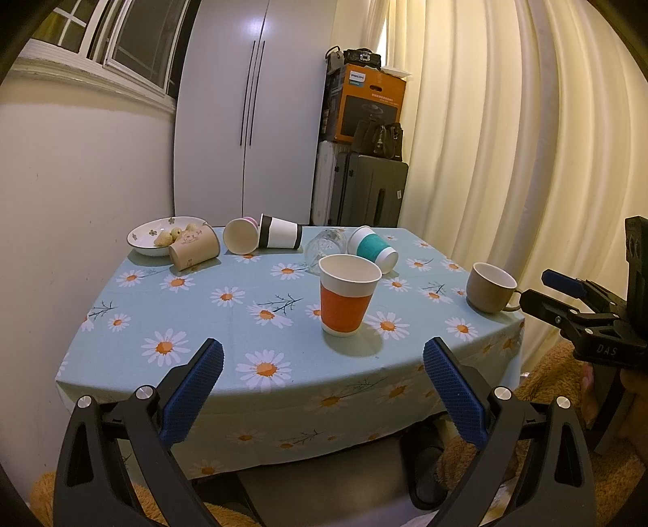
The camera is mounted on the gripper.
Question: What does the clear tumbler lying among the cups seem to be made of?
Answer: It seems to be made of glass or clear plastic.

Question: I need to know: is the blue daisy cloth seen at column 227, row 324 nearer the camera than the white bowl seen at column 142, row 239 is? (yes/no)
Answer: Yes

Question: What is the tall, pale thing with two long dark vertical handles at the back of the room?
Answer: It is a tall cupboard or wardrobe with two doors.

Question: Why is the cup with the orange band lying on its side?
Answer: It's actually standing upright.

